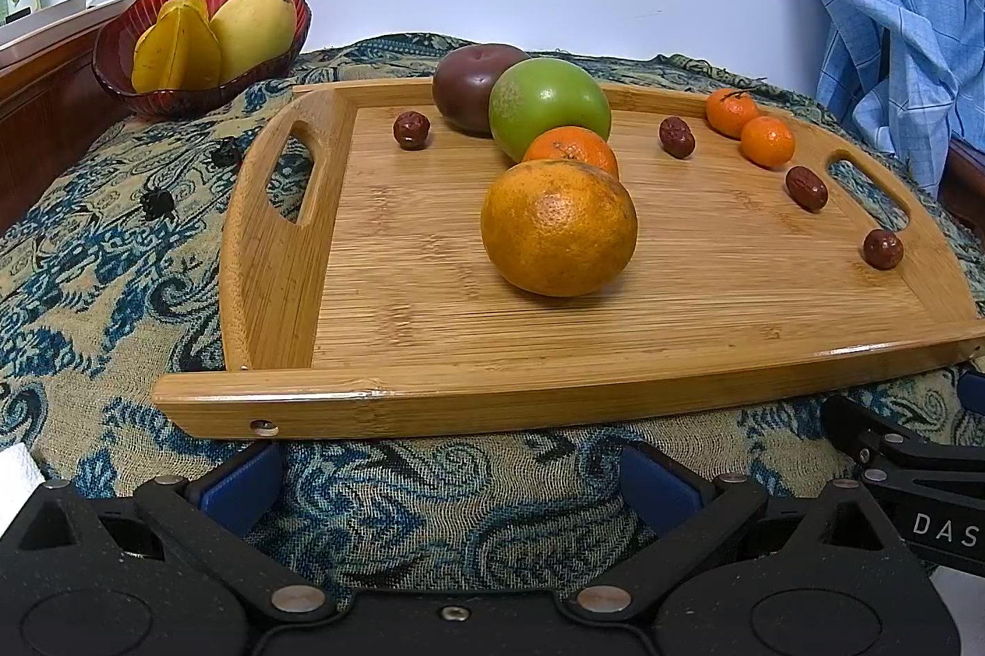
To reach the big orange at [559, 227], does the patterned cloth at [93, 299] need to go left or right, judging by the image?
Right.

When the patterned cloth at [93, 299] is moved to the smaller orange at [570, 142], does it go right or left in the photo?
Right.

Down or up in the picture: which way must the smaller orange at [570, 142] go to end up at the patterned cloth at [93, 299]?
Down.

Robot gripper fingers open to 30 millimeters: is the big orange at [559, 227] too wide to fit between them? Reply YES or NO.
YES.

